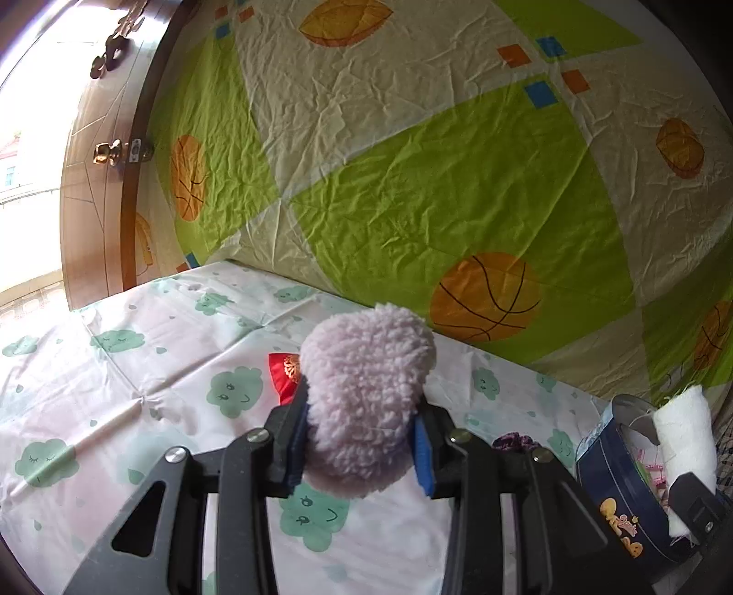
Which of the fluffy pale pink puff at <365, 364> and the cloud-print sheet at <133, 376> is at the greater distance from the camera? Answer: cloud-print sheet
Looking at the picture, what's the actual width of the fluffy pale pink puff at <365, 364>? I need it in centimetres. Digits only. Answer: 3.8
